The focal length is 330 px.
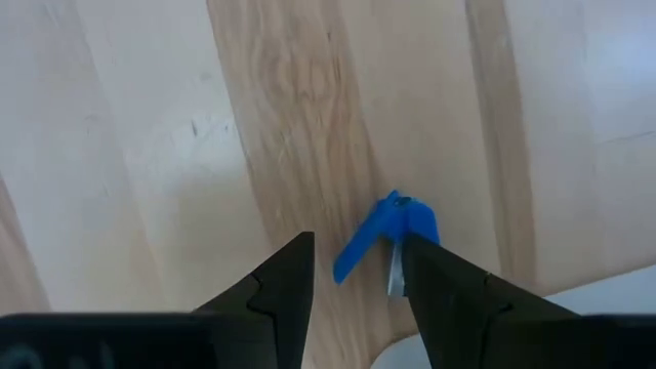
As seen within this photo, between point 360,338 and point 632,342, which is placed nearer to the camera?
point 632,342

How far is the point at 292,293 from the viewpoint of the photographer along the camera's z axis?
0.228ft

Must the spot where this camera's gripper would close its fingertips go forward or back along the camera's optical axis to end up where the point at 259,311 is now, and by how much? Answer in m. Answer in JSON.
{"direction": "back", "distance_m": 0.051}

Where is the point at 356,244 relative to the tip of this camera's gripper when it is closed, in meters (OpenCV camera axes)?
(0.000, 0.002, 0.016)

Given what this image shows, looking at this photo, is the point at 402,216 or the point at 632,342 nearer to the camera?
the point at 632,342

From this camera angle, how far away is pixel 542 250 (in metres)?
0.135

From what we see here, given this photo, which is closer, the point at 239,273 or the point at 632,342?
the point at 632,342

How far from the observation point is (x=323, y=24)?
0.118 m

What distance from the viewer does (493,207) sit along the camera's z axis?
0.430ft

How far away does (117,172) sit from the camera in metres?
0.122

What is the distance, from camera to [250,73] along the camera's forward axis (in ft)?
0.391

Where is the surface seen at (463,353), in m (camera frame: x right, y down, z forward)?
(0.028, 0.034, 0.068)

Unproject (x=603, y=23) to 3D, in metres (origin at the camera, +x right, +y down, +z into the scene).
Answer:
(0.102, -0.061, 0.123)

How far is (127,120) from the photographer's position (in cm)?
11.9

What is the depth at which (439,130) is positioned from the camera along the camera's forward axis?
0.126 m

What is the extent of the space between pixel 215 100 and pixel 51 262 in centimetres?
8.9

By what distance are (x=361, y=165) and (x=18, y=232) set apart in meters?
0.131

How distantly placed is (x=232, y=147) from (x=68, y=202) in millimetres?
65

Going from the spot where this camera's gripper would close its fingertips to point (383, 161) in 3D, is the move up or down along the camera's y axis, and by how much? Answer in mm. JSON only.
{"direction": "up", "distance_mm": 29}

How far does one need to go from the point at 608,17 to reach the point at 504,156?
0.205 feet

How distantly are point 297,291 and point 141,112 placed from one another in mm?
91

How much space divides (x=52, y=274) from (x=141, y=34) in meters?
0.097

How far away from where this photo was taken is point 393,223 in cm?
12.1

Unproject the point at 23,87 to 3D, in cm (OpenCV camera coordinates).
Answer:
(-10.8, -3.5, 11.6)

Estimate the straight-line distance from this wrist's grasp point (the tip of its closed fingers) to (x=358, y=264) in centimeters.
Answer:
2.5
